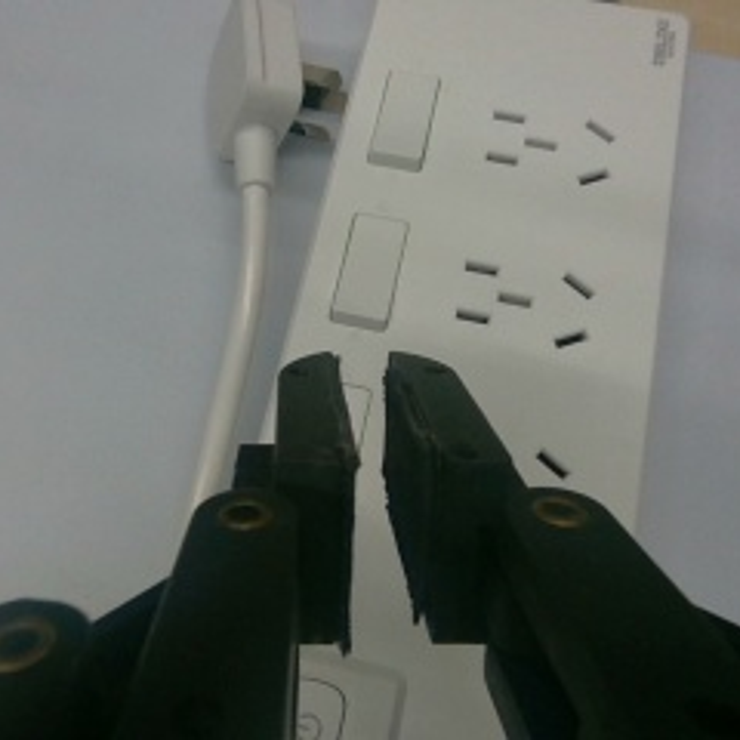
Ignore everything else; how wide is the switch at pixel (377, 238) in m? roughly 0.013 meters
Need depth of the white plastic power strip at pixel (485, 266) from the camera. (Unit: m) roughly 0.162 meters
